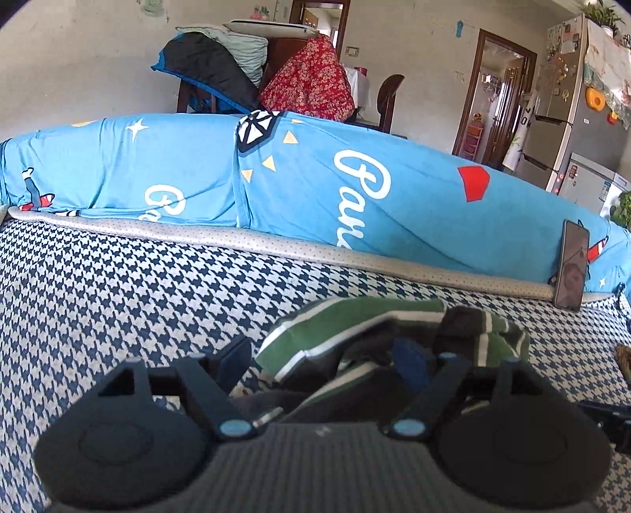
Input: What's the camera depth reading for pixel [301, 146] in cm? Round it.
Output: 37 centimetres.
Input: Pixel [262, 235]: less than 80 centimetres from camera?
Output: Yep.
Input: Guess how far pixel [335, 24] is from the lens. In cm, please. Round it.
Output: 297 centimetres.
